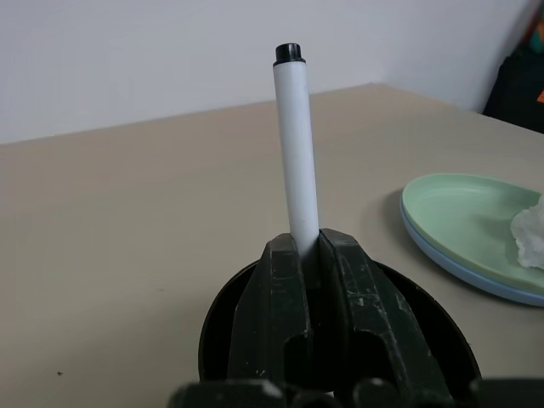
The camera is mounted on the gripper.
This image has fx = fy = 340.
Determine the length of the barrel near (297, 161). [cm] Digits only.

5.9

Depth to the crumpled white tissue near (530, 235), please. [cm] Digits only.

31.2

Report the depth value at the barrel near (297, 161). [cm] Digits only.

9.6

